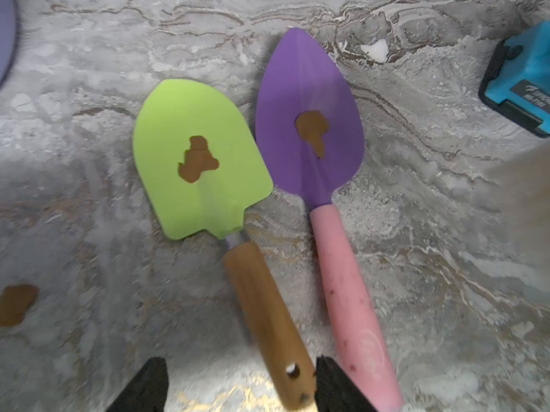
Q1. Using the camera on the wrist, should the hand be nudged up or down to point right at the green hand trowel seen at (x=203, y=173)?
A1. up

Q2. Which horizontal and vertical shift centers the end effector on the purple trowel seen at (x=309, y=132) (cm)?
A2. right: 4.4 / up: 5.9

Q3. how much further forward from the gripper tips to the purple trowel seen at (x=309, y=132)
Answer in cm.
A3. 12.6

Q4. Would the hand remain short of the green hand trowel seen at (x=203, y=173) following a 20 centimeters forward move along its axis? (yes/no)
A4. no

